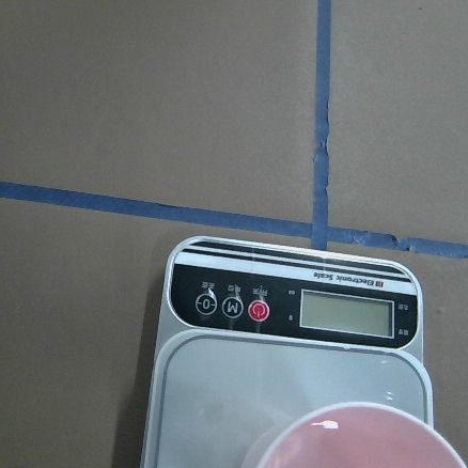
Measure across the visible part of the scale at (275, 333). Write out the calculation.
Actual span ~ 14.6 cm
Edge pixels: (153, 372), (432, 407)
Span in the image = sqrt((432 - 153)**2 + (407 - 372)**2) = 281 px
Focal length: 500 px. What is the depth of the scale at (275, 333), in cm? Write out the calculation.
Depth = focal length * actual span / span in the image = 500 * 14.6 / 281 = 26.0 cm
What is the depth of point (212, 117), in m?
0.32
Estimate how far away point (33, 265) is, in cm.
28.6
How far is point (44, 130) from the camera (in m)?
0.31
